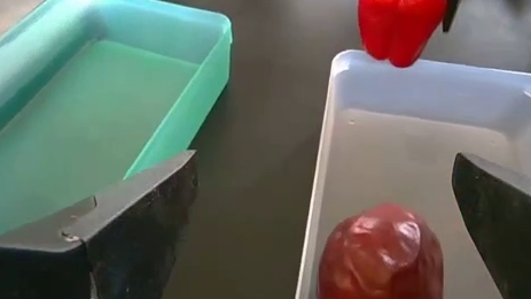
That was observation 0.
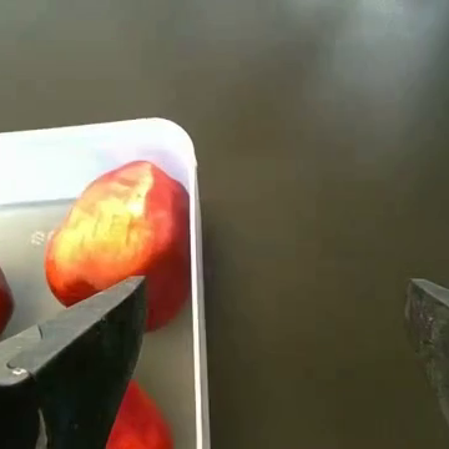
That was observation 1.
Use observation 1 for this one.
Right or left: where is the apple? left
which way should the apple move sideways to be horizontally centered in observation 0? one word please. left
